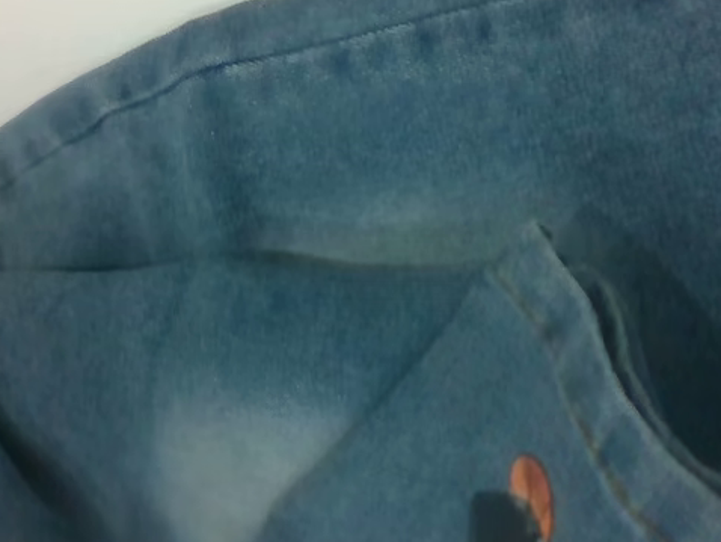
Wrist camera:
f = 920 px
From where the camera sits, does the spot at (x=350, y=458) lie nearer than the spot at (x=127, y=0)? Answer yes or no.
Yes.

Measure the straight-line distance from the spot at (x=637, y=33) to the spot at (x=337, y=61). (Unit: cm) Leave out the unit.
9.0

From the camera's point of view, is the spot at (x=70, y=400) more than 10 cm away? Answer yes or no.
Yes.

